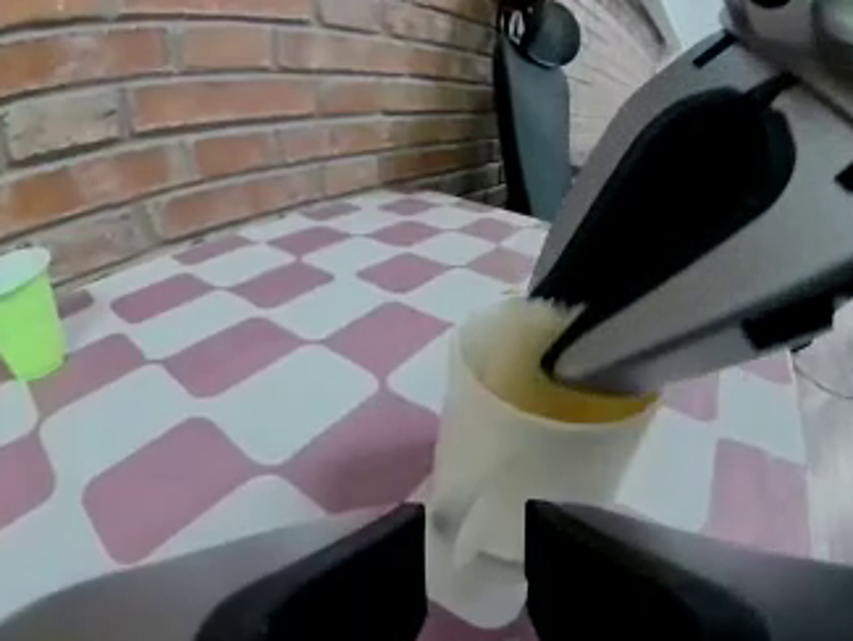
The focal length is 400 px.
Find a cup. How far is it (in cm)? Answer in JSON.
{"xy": [505, 455], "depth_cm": 12.5}
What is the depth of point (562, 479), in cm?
12.5
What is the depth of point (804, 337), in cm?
8.4
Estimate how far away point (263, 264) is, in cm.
38.3
